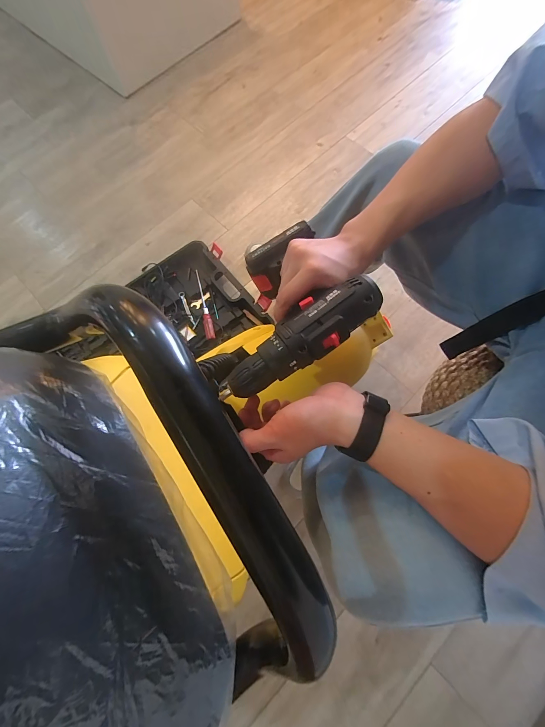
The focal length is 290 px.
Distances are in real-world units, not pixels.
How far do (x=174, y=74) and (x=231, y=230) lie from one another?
857 millimetres

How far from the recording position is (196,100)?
120.6 centimetres

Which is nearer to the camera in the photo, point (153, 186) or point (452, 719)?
point (452, 719)

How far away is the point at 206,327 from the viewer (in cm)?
85.3

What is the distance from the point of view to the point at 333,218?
0.505 meters

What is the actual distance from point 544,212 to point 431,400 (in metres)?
0.326

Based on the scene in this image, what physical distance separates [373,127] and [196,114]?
2.335 ft

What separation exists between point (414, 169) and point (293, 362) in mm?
273

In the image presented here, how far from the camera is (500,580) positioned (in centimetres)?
24.4

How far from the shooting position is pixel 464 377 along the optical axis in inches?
20.50

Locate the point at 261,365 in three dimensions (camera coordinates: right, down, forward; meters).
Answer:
(-0.011, 0.002, 0.291)

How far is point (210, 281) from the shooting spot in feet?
2.999

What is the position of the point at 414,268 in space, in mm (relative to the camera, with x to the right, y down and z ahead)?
(222, -150, 456)

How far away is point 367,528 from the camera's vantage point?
0.887 feet

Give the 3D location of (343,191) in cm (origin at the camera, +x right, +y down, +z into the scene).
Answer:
(11.6, -28.0, 47.3)

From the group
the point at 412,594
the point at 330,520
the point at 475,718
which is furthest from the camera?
the point at 475,718

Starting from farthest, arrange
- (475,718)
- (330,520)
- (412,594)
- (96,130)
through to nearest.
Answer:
1. (96,130)
2. (475,718)
3. (330,520)
4. (412,594)

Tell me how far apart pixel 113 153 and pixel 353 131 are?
0.936 m

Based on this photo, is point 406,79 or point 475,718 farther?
point 406,79

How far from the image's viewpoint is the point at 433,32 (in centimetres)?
129.3

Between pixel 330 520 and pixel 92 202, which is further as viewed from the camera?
pixel 92 202

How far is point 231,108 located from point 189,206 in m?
0.537

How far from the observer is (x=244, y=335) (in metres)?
0.588
